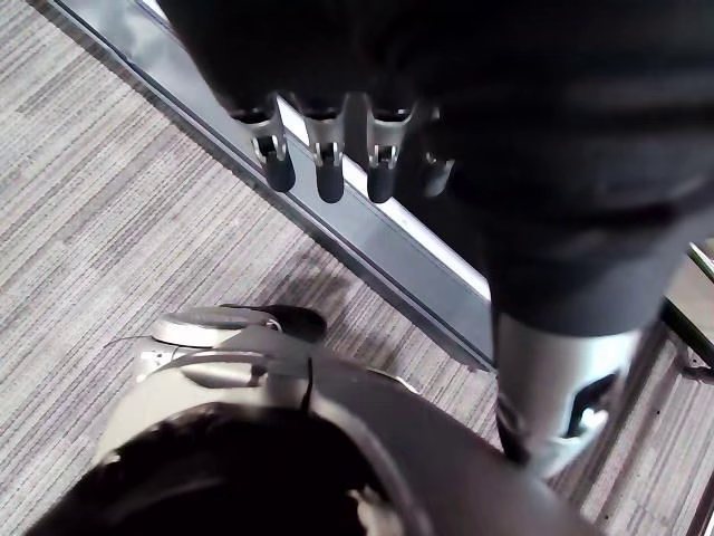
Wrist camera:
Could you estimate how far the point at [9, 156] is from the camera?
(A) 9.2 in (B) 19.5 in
(B) 19.5 in
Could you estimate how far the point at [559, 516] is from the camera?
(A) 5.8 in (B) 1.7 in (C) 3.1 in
(C) 3.1 in
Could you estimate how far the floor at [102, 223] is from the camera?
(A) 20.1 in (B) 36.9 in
(A) 20.1 in
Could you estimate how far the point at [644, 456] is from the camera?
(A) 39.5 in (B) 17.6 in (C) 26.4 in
(C) 26.4 in
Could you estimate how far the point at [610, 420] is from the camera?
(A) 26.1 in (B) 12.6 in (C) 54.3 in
(A) 26.1 in
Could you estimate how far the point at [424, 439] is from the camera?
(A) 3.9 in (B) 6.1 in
(A) 3.9 in
